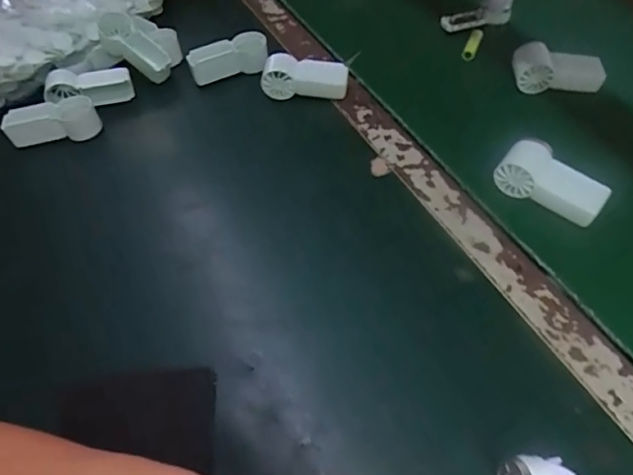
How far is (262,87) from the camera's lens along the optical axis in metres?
0.55

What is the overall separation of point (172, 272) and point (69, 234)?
15.8 centimetres

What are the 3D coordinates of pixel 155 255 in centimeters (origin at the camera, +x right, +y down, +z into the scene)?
(-24.5, 2.7, 75.2)

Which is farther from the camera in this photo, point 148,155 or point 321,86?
point 148,155

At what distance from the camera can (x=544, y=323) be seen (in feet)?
1.26

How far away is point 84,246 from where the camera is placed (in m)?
0.73

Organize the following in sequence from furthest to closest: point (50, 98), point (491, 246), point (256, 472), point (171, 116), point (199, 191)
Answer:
point (199, 191)
point (171, 116)
point (50, 98)
point (491, 246)
point (256, 472)

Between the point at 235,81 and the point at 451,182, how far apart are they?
0.29 meters

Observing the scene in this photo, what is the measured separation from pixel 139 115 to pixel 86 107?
65mm

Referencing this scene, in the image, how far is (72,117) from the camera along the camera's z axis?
0.52 meters

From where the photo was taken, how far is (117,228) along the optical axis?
709 millimetres

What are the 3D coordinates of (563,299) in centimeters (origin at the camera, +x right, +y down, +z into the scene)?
(19.9, 5.0, 39.8)

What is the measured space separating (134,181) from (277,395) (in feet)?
1.29

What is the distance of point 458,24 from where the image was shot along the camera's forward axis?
63.7 centimetres

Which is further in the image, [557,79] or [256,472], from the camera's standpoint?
[557,79]

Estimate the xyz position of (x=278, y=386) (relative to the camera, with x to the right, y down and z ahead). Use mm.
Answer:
(-28, 111, 366)

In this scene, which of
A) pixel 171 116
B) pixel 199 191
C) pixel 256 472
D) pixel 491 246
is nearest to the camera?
pixel 256 472

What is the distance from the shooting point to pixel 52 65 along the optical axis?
53.8 centimetres

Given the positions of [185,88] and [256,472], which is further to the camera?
[185,88]

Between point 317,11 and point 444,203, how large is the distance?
1.559 feet

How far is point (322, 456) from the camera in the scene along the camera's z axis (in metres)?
0.34

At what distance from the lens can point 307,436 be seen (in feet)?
1.12

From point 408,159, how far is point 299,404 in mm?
264
